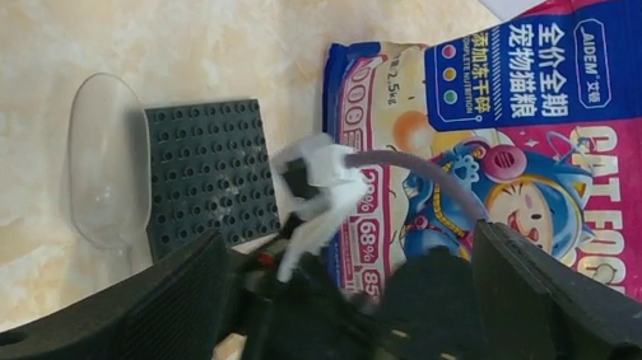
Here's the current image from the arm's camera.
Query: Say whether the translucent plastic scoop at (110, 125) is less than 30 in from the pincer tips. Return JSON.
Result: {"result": true}
